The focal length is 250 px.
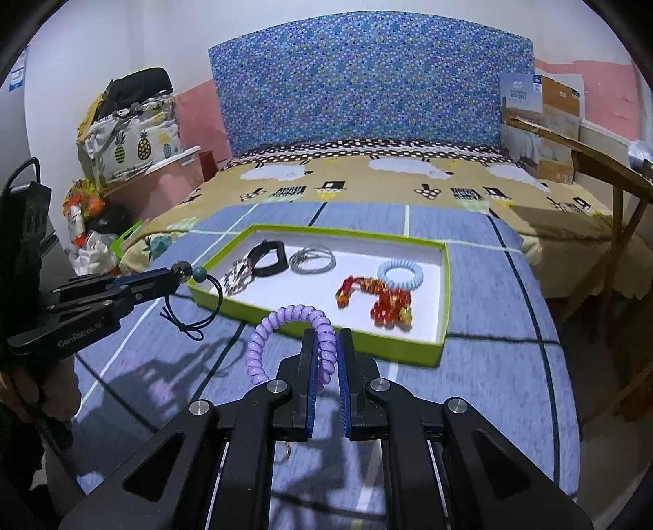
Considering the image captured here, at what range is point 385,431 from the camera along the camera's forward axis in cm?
6.0

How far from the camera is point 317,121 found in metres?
1.240

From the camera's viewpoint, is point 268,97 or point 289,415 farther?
point 268,97

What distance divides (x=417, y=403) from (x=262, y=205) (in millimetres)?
513

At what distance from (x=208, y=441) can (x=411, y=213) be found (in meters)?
0.424

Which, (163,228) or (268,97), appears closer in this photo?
(163,228)

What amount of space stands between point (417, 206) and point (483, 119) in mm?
1193

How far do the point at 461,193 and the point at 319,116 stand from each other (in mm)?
973

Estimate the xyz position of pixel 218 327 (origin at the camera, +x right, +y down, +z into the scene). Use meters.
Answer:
(-0.115, 0.058, 0.251)

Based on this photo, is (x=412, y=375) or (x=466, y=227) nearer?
(x=412, y=375)

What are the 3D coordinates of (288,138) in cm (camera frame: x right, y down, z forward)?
(-21.3, -80.5, 133.0)

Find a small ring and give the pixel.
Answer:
(287,453)

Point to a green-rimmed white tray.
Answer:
(444,285)

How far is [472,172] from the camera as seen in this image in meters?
0.826

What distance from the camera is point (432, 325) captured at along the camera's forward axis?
0.223m

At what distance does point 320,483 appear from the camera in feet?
0.411

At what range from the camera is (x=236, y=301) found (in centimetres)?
23.4

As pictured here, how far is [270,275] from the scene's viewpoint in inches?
12.21

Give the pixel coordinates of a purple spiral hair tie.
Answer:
(257,350)

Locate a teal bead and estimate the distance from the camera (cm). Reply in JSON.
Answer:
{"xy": [199, 274], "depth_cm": 18.4}

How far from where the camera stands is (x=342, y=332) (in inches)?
4.56
